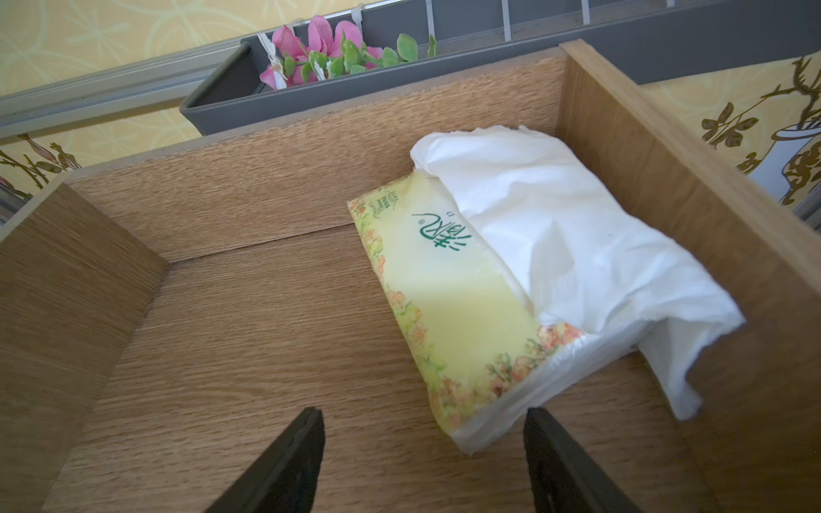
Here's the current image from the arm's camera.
The sideways direction that takes the gripper away from the loose white tissue is left.
In the camera's frame, moving the loose white tissue at (556, 249) to where the yellow floral pack at (445, 311) is takes 4 centimetres to the left, 2 centimetres down and 0 centimetres forward.
